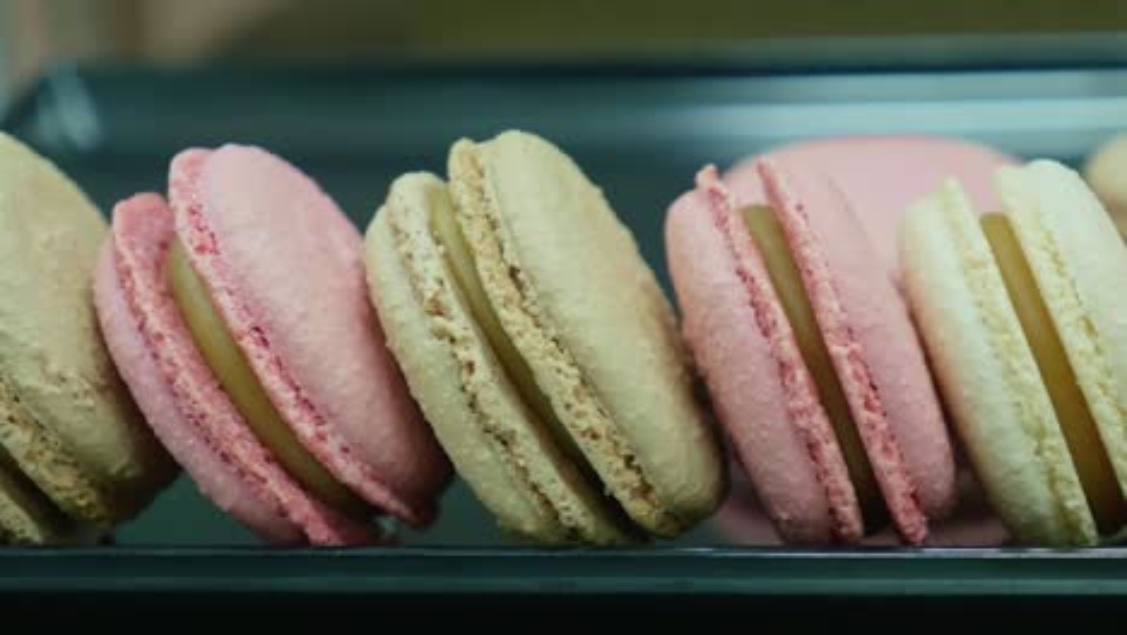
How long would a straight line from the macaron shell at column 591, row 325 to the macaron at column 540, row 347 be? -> 0.5 cm
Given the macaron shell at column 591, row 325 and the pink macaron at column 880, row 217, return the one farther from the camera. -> the pink macaron
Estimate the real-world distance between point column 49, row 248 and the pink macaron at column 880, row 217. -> 10.4 cm
